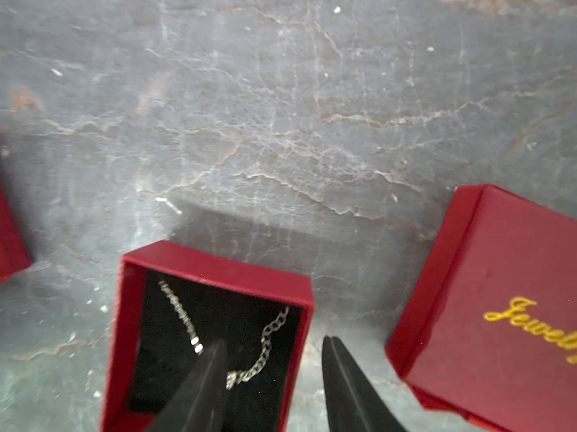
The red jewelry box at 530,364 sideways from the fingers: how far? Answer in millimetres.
102 to the right
